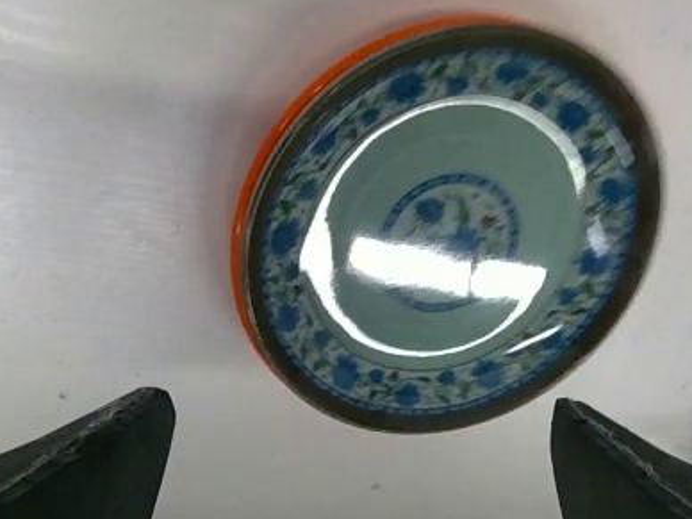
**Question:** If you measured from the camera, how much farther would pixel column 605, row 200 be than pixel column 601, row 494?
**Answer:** Approx. 14.1 cm.

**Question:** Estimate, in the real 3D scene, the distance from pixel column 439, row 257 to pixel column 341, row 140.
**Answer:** Approx. 5.8 cm.

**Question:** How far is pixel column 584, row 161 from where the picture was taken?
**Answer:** Approx. 24.3 cm.

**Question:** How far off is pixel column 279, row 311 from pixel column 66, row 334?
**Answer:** Approx. 7.0 cm.

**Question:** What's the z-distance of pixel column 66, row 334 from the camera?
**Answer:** Approx. 23.3 cm.

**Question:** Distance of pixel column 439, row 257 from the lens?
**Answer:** Approx. 24.8 cm.

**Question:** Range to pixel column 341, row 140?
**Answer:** Approx. 21.6 cm.

